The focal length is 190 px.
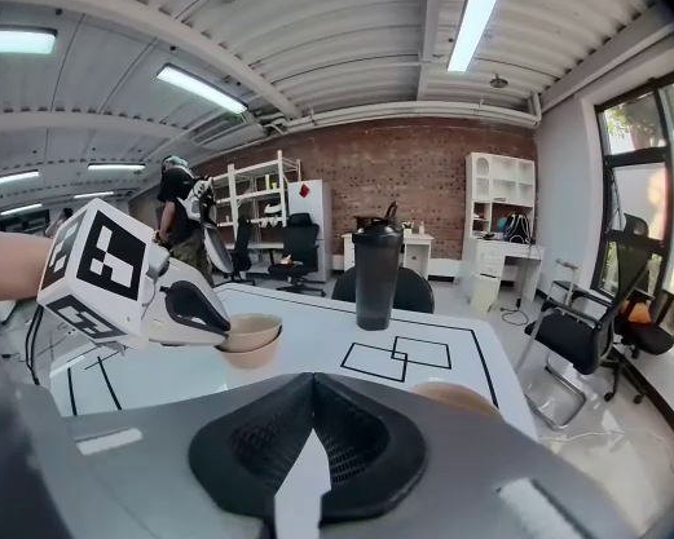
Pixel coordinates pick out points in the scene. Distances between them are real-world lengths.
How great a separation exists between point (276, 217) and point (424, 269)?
2.284 metres

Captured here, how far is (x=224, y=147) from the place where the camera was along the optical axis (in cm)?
315.9

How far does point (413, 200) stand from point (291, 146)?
7.449 feet

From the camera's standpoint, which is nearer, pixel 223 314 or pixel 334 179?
pixel 223 314

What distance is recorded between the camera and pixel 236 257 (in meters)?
2.575

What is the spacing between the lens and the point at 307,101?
100.50 inches

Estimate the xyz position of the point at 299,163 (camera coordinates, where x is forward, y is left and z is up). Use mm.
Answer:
(3091, 609, 1824)

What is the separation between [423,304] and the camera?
2.422 ft

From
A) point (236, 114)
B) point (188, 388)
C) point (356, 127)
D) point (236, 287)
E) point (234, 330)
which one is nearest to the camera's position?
point (188, 388)

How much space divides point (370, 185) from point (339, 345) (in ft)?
10.103

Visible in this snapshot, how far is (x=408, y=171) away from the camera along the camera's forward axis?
9.162 feet

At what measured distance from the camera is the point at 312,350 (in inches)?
12.71

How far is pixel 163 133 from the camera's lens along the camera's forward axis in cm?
218.3

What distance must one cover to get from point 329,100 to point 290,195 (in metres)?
1.705

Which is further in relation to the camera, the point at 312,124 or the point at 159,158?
the point at 159,158

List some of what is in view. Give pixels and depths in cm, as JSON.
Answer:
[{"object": "black shaker bottle", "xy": [374, 274], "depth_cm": 34.6}]

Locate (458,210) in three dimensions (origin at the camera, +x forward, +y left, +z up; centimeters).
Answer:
(273.0, -185.5, 90.0)

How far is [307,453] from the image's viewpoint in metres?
0.154
